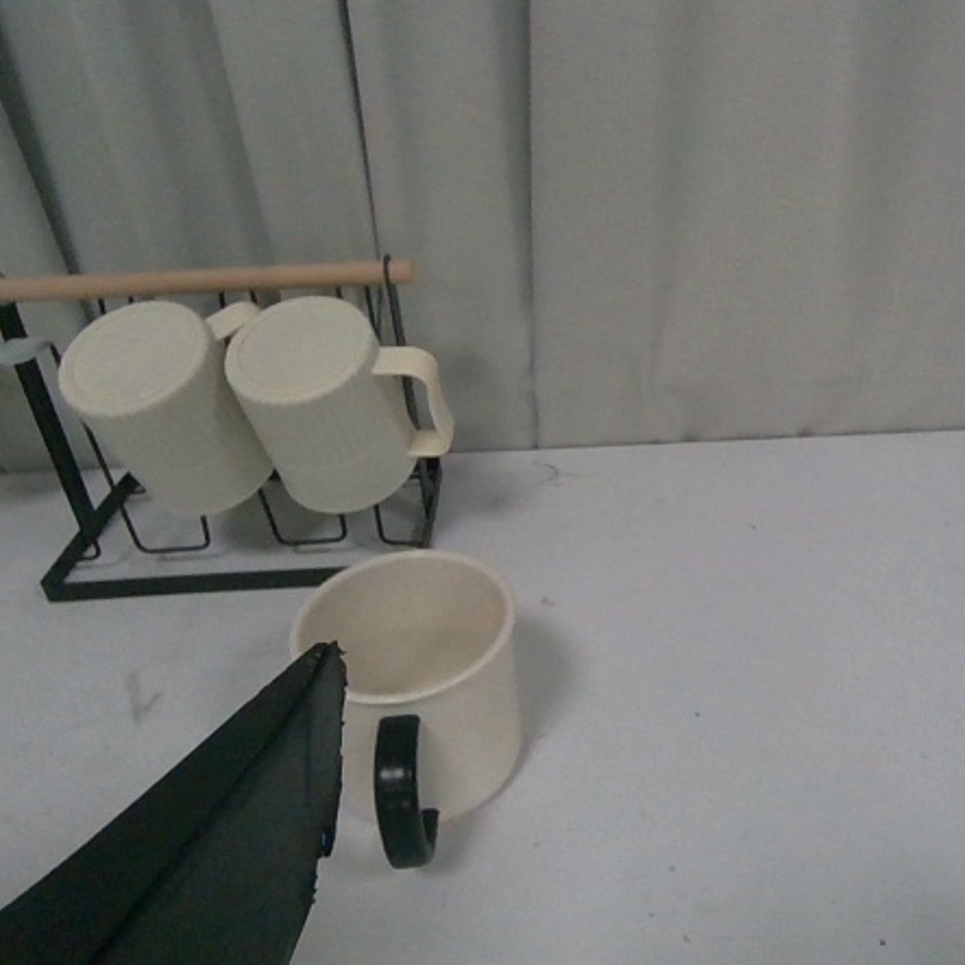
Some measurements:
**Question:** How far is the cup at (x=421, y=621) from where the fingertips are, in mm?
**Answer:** 338mm

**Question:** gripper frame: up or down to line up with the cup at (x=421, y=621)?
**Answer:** down

